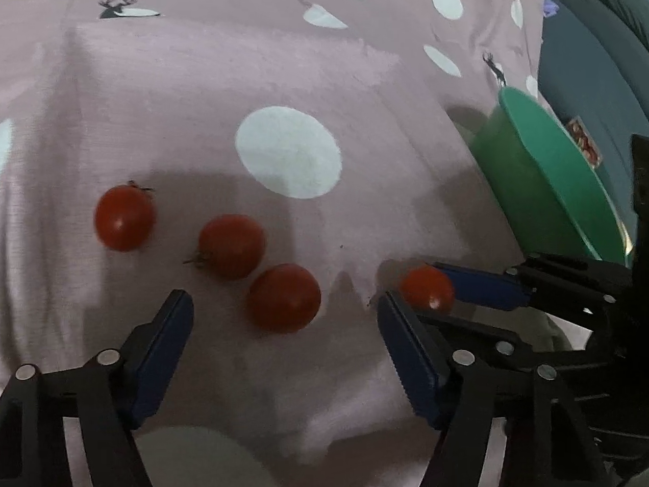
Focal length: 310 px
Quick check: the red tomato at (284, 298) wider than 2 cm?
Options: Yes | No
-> Yes
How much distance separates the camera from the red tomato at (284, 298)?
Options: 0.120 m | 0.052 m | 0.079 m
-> 0.120 m
